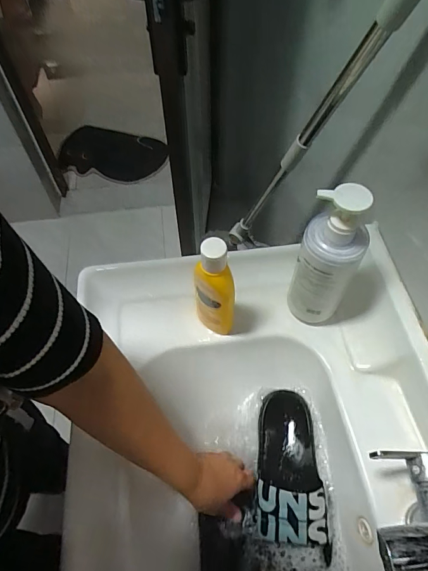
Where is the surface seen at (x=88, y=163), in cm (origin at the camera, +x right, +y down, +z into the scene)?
(-67.2, -65.8, 206.3)

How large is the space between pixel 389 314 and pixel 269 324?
0.573 ft

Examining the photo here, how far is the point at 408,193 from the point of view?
0.564 meters

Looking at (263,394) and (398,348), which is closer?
(398,348)

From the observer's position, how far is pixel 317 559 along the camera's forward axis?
0.520 metres

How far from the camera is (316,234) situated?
465 mm

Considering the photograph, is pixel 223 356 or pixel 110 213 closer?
pixel 223 356

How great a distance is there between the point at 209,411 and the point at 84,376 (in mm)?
277

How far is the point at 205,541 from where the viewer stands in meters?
0.527

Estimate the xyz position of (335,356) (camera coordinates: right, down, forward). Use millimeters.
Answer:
(186, 109, 588)

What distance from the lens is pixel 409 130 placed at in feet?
1.700

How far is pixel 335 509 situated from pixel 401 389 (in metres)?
0.199

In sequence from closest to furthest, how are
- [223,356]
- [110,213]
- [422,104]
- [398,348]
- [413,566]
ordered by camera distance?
[413,566] < [422,104] < [398,348] < [223,356] < [110,213]

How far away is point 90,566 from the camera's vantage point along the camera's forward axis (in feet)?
1.437

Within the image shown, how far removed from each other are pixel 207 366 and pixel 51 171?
149.8 cm

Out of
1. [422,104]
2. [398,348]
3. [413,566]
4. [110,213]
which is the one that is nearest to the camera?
[413,566]

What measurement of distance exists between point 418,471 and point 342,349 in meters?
0.193

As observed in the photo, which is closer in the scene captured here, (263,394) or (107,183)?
(263,394)

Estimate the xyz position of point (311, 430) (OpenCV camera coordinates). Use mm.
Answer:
(149, 222, 587)

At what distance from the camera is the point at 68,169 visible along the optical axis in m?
2.064

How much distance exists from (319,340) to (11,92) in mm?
1454

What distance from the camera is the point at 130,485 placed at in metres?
0.495

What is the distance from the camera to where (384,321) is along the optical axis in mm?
556
